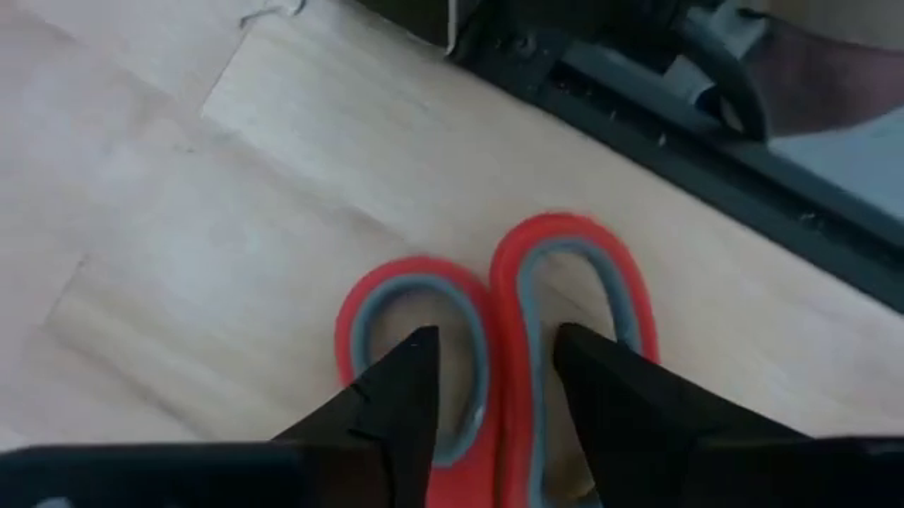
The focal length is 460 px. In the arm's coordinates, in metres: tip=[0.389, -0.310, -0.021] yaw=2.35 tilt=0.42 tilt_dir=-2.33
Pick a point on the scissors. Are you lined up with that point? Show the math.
Scissors: at (486, 332)
Where the gripper would land: (498, 338)
Offset right in the image ≈ -0.004 m
Offset up in the image ≈ 0.004 m
Image right, in the arm's axes = (cos(yaw), sin(yaw)) = (cos(2.35), sin(2.35)) = (-0.703, 0.711)
Image up, in the arm's axes = (-sin(yaw), cos(yaw)) = (-0.711, -0.703)
Move = offset right * image right + offset up * image up = -0.004 * (-0.703, 0.711) + 0.004 * (-0.711, -0.703) = (0.000, -0.006) m
Target = tip + move = (0.389, -0.310) + (0.000, -0.006) = (0.389, -0.316) m
Length of the move = sqrt(0.000^2 + (-0.006)^2) = 0.006 m
Lined up (within 0.02 m)? 0.006 < 0.02, so yes
